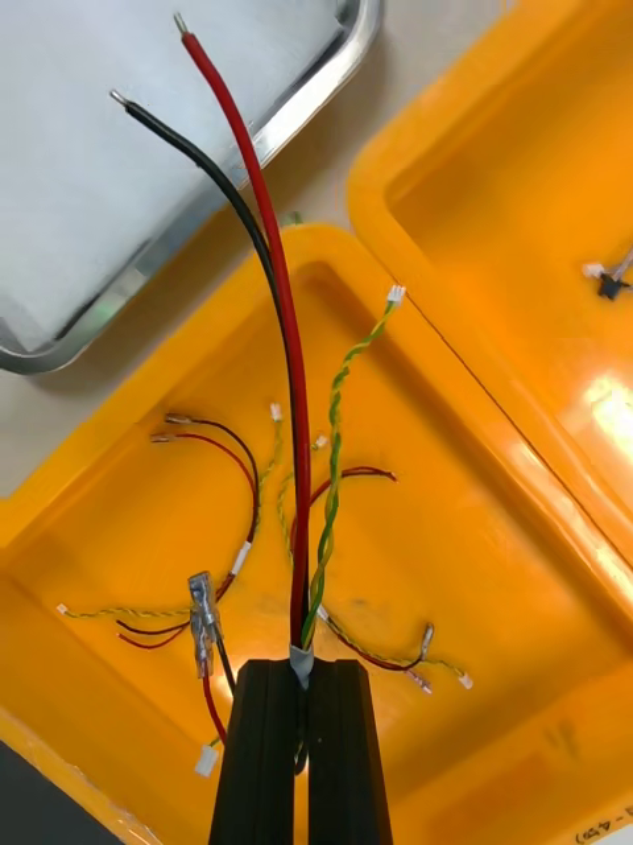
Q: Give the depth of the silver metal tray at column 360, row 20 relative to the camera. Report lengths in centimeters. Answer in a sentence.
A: It's about 21.5 cm away.
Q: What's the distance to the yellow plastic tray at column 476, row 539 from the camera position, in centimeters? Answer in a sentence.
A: It's roughly 30.4 cm from the lens.
